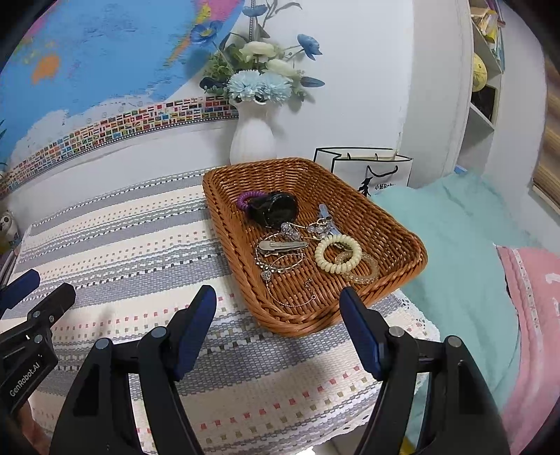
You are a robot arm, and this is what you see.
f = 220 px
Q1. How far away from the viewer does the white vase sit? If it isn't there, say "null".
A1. ~0.372 meters

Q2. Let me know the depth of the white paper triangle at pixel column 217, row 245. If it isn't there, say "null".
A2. null

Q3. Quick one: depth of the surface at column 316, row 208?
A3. ~0.347 meters

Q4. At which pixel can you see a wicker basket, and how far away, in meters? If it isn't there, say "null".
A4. column 403, row 252, 0.215 meters

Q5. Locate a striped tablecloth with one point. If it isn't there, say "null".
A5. column 140, row 245

